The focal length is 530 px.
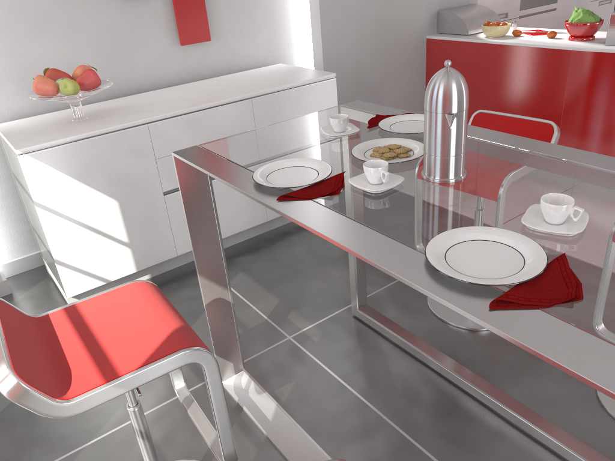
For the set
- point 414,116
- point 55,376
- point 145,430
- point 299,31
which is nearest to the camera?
point 55,376

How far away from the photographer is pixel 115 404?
213cm

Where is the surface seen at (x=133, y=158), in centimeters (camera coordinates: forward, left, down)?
(265, 87, -36)

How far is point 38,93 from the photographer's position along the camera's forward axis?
2565 millimetres

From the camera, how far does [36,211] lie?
2468 millimetres

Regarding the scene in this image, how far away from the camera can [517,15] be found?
4.80 metres

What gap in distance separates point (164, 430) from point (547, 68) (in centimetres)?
317

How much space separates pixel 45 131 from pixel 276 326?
1454 mm

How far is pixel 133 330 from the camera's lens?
4.34 ft

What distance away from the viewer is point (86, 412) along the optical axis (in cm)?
211

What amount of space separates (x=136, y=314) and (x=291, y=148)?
0.67 meters

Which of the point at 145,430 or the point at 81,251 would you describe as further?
the point at 81,251

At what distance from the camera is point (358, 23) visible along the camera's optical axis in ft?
12.4

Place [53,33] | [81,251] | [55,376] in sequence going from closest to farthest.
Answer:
[55,376] < [81,251] < [53,33]

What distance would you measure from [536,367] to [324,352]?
86cm

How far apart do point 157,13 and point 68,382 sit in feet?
8.45

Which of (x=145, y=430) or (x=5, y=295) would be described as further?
(x=5, y=295)

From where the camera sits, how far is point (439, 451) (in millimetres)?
1810

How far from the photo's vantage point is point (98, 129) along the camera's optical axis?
8.23ft

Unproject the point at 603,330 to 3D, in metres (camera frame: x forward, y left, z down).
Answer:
(0.79, -0.44, 0.15)

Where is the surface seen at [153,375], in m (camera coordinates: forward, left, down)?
(1.21, 0.35, 0.33)

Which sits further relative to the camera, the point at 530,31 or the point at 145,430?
the point at 530,31

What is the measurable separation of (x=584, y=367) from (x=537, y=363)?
5.09 feet
